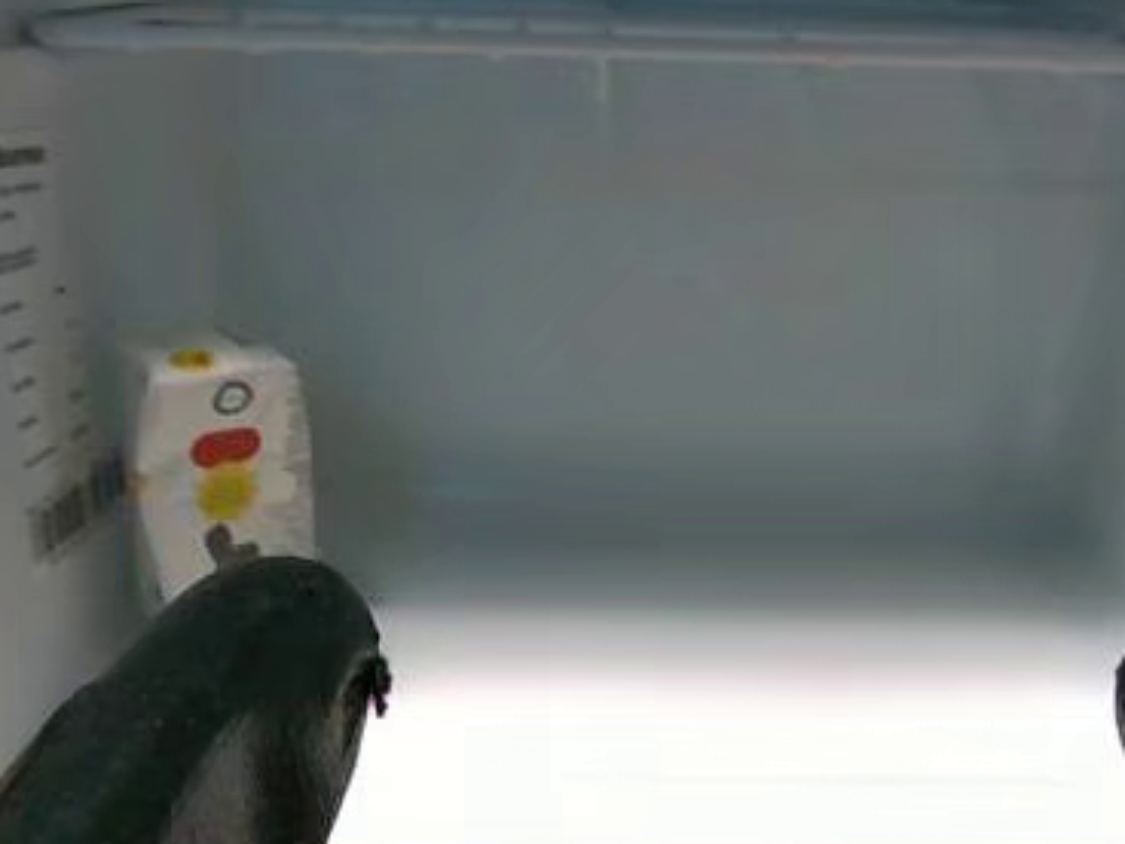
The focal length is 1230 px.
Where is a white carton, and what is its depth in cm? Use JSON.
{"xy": [221, 484], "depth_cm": 35.8}
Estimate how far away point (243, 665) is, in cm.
7.9
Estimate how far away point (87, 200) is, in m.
0.354
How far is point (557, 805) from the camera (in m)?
0.351
